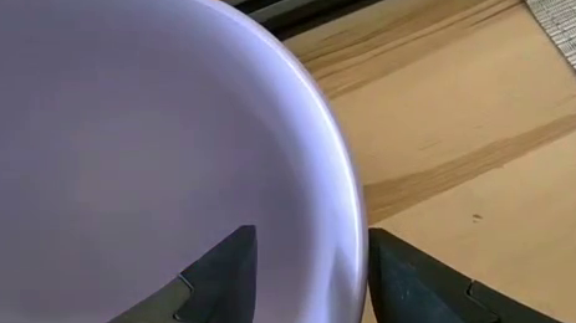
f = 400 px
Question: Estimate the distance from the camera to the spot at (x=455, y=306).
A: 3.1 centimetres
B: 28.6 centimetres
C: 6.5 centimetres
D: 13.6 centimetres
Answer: C

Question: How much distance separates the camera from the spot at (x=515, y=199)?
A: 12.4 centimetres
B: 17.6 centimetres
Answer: B

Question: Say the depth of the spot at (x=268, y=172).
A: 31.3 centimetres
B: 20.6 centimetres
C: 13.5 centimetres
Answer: C

